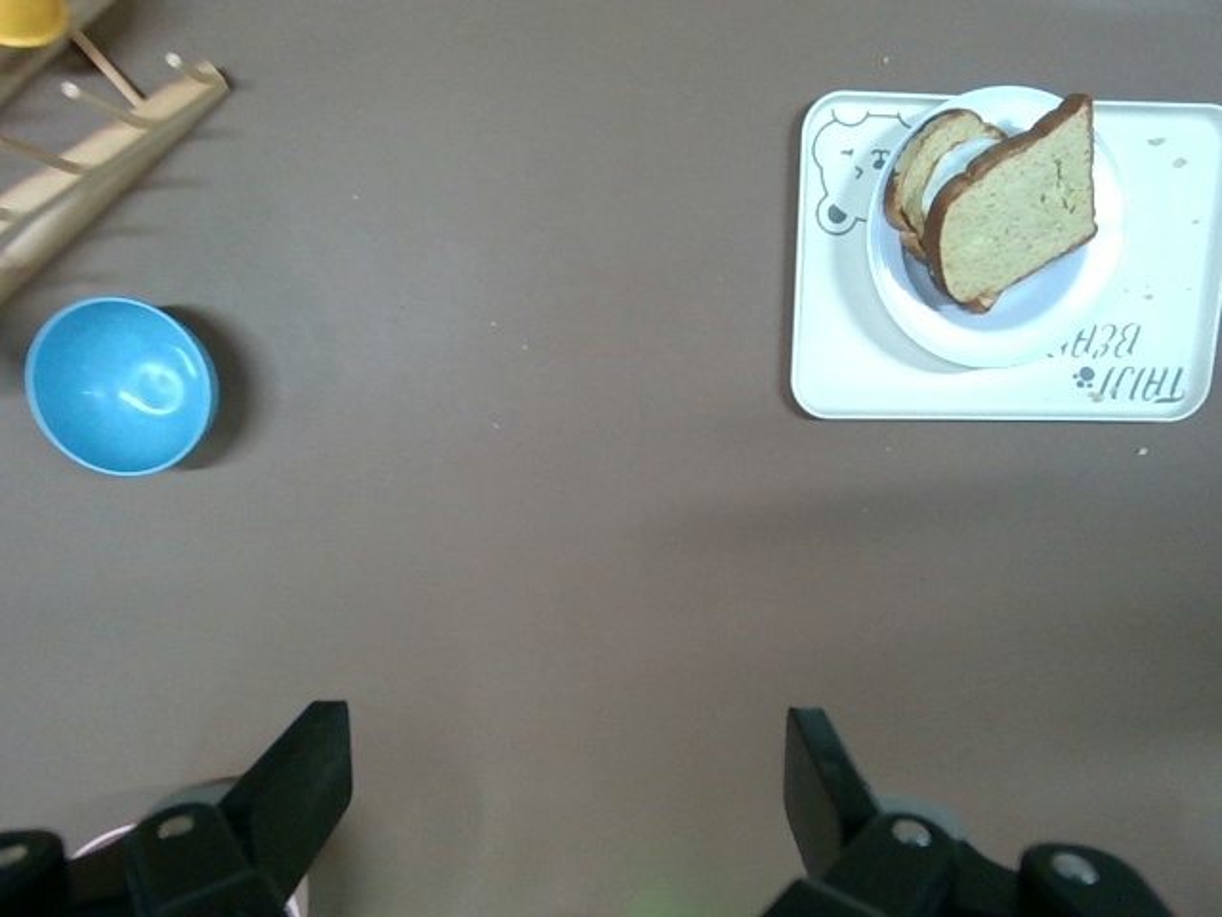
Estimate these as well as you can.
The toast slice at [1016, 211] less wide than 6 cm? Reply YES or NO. NO
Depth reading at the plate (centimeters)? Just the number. 64.1
